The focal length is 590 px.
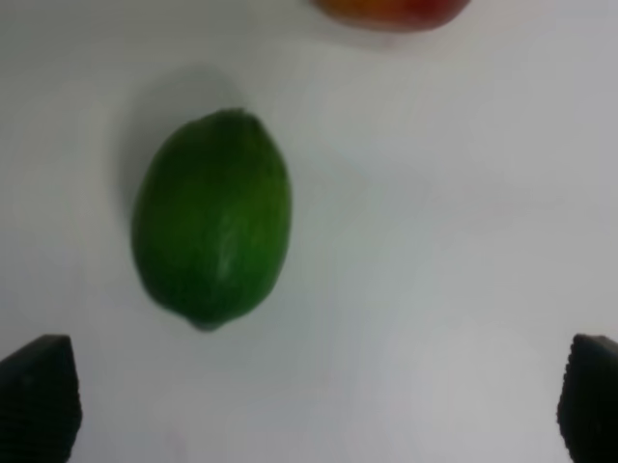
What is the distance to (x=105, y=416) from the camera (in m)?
0.262

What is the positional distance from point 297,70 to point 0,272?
0.497 ft

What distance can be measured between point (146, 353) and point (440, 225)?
0.142 meters

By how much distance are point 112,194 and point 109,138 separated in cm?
2.4

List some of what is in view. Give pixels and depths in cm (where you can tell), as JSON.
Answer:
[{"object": "lime-like fruit", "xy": [213, 218], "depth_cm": 19.8}, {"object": "apple-like fruit", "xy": [392, 9]}]

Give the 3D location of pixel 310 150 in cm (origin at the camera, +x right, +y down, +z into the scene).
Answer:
(0.0, -3.5, 25.4)

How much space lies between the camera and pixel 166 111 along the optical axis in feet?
0.816

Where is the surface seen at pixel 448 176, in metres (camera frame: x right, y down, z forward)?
(0.060, -0.025, 0.259)

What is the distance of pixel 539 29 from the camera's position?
0.257m

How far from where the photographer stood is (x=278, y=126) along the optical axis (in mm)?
252

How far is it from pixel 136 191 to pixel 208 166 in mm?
65

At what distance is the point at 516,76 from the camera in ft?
0.849

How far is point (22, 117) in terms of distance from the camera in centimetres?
24.2

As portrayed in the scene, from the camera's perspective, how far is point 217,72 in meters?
0.248

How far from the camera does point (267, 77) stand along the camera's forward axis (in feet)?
0.818
